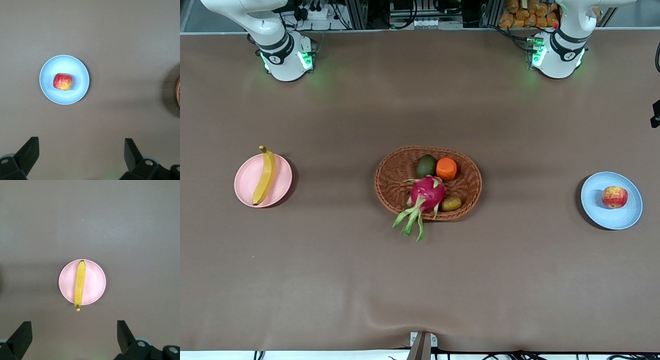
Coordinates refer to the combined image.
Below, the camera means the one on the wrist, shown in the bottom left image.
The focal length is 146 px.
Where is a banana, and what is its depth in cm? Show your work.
Position in the image: (79, 283)
Edge pixels: (76, 309), (82, 260)
Size in the image = √((82 − 76)² + (309 − 260)²) = 49 px
Physical size ≈ 20.2 cm
Depth = focal length × physical size ÷ size in the image = 146 × 20.2 ÷ 49 = 60.2 cm
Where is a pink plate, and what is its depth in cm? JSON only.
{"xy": [94, 281], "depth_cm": 62.3}
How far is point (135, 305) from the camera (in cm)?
65.1
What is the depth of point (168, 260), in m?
0.615
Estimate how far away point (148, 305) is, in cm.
65.2
